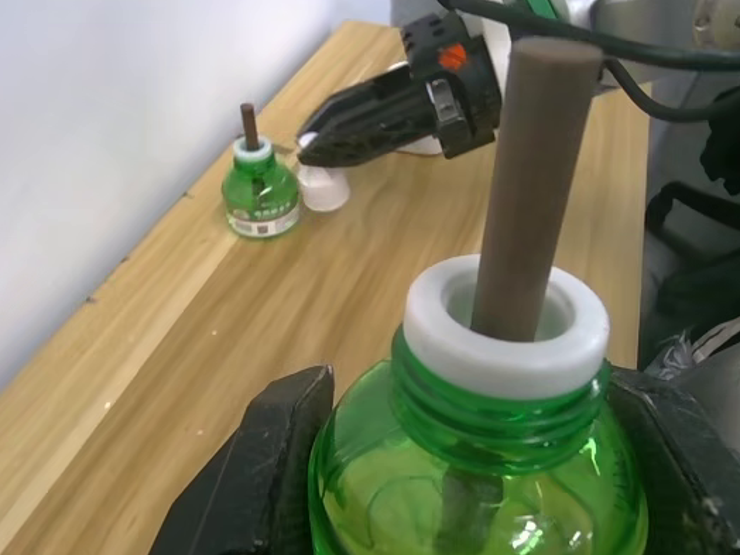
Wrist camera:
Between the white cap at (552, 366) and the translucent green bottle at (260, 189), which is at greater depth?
The translucent green bottle.
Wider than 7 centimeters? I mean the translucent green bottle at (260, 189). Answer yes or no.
No.
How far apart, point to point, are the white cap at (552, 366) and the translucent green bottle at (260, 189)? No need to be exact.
0.29 meters.
